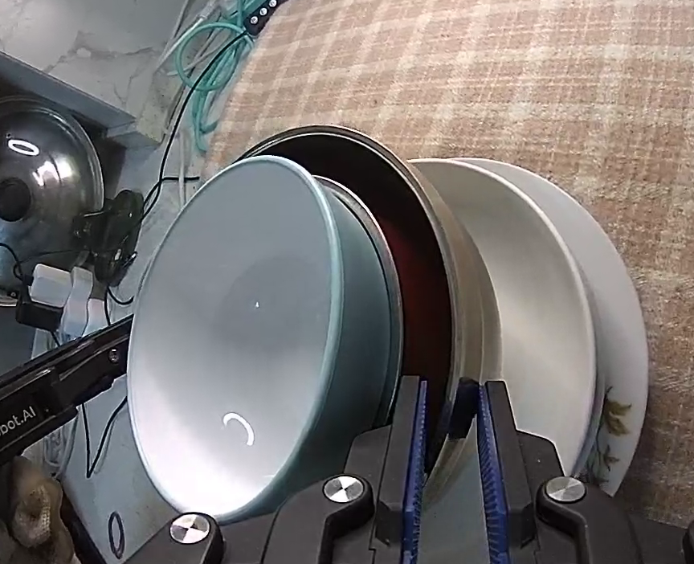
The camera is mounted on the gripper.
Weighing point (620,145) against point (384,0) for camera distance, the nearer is point (620,145).
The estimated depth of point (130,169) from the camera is 69 centimeters.
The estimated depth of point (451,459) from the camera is 12 centimeters.
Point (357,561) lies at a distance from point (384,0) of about 38 centimeters.
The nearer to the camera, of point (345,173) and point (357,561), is point (357,561).
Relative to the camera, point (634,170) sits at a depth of 19 centimeters.
